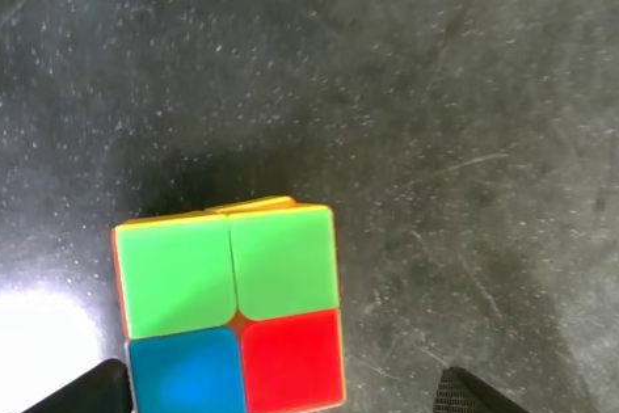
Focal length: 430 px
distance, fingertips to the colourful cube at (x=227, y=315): 2 cm
